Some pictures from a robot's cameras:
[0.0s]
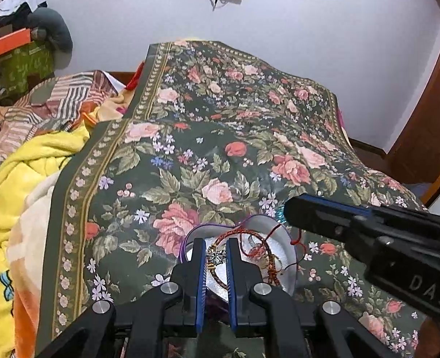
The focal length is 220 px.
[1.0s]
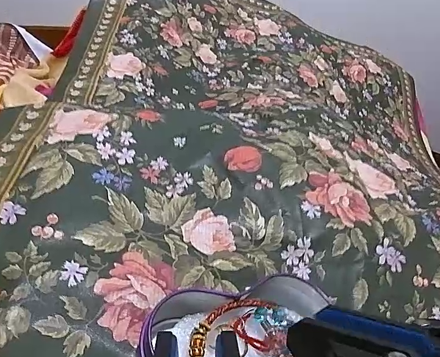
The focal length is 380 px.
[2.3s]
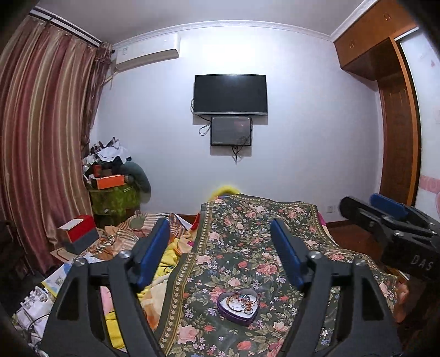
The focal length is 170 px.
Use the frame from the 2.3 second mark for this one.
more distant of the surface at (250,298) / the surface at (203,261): the surface at (203,261)
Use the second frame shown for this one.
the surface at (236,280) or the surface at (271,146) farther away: the surface at (271,146)
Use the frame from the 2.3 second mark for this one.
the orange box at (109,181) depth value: 130.7 cm
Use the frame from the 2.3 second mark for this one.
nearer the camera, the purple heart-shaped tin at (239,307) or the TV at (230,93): the purple heart-shaped tin
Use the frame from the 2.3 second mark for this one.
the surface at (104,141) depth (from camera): 168.3 cm
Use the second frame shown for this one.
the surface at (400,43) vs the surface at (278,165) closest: the surface at (278,165)
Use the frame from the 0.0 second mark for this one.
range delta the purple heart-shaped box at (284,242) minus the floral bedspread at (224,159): -8.5 cm
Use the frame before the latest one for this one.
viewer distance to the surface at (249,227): 24.0 cm
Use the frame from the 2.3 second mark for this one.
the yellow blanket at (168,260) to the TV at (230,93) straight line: 151.0 cm
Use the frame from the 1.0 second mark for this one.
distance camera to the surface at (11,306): 15.6 cm
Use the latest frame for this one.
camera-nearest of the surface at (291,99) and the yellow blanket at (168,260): the yellow blanket at (168,260)
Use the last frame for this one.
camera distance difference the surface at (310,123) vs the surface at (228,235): 79.6 cm
